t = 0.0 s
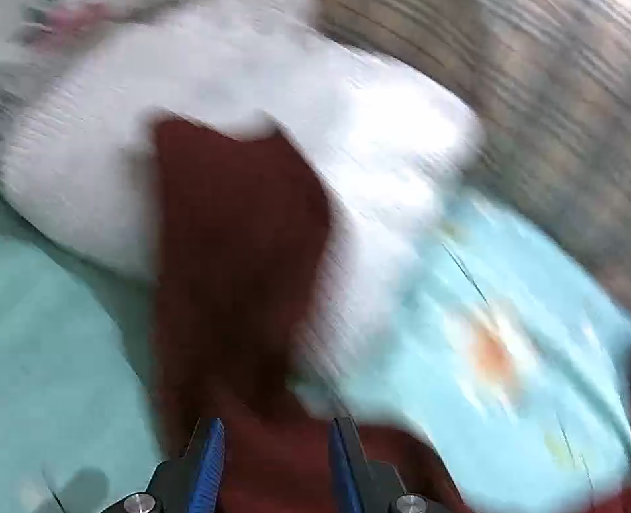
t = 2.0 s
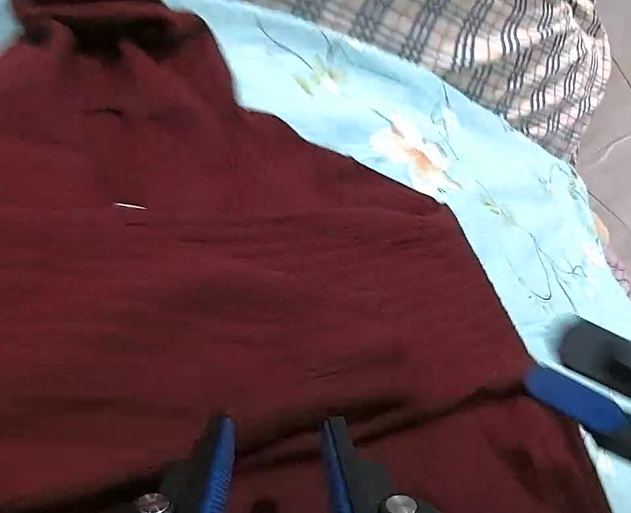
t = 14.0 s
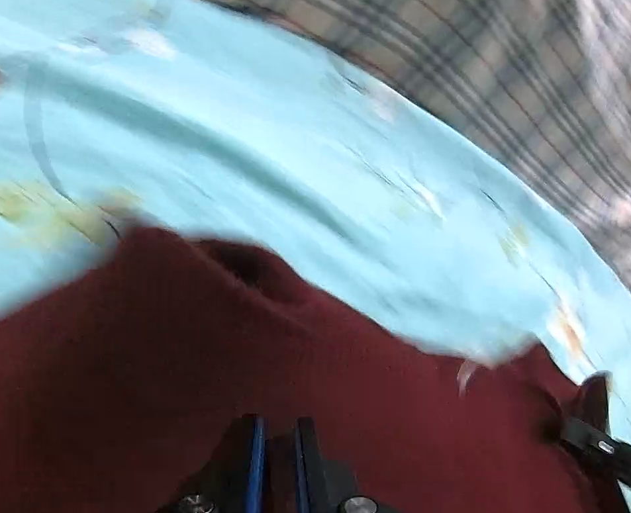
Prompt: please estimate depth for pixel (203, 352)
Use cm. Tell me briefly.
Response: It's roughly 13.6 centimeters from the lens.

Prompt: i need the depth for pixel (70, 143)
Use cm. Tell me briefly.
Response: About 16.9 centimeters.

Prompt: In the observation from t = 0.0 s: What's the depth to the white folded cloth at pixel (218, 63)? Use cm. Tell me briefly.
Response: 29.0 centimeters.

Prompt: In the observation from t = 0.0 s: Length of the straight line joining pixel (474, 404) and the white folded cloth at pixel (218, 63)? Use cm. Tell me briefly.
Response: Straight line: 31.5 centimeters.

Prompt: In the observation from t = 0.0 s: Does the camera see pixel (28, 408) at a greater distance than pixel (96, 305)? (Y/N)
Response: N

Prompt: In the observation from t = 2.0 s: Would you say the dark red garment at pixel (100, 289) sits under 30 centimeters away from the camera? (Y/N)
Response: Y

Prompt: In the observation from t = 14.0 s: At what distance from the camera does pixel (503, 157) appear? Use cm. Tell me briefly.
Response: It's roughly 44.1 centimeters from the lens.

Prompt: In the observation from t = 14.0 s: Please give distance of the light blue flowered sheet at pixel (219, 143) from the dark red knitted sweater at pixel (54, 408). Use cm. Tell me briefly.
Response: I'd say 16.6 centimeters.

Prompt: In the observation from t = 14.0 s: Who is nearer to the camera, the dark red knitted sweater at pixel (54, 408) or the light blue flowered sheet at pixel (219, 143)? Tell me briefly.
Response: Looks like the dark red knitted sweater.

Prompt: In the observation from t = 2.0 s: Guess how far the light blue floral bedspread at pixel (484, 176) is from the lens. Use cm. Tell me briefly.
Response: It's about 47.4 centimeters away.

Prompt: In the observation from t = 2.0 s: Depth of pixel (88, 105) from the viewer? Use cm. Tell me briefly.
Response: Looks like 20.9 centimeters.

